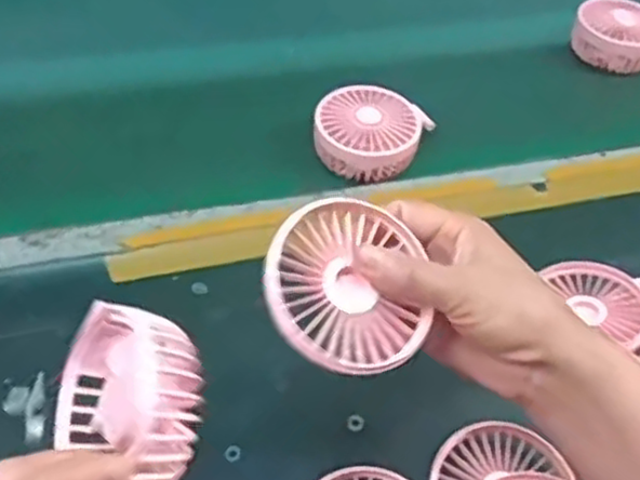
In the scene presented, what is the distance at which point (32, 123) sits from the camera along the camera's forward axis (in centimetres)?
66.8

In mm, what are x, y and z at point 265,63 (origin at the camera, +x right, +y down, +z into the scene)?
(-53, -171, 753)

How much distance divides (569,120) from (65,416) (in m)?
0.577

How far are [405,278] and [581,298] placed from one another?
0.227 m

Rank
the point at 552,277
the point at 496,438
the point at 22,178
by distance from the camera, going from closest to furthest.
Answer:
the point at 496,438
the point at 552,277
the point at 22,178

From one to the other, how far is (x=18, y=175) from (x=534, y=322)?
448 mm

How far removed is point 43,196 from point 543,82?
0.482 meters

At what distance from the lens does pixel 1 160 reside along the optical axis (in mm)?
641

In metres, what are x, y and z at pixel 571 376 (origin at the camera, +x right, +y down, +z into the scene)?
(0.121, 0.066, 0.373)

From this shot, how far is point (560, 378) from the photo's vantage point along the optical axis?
0.375 meters

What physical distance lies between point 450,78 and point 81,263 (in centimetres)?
40.3

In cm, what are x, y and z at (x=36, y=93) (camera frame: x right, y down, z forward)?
(-25.6, -13.2, 70.7)

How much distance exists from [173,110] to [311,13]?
0.208 meters

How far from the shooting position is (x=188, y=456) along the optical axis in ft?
1.091

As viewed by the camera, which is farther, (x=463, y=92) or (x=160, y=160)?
(x=463, y=92)

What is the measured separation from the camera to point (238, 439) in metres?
0.484

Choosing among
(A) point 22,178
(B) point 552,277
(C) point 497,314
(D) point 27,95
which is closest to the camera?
(C) point 497,314

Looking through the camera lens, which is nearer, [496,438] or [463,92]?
[496,438]

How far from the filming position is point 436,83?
0.764 meters

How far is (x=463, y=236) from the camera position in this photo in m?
0.403

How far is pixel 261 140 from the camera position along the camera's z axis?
69.9cm

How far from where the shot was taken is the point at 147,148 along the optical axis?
67.1 centimetres
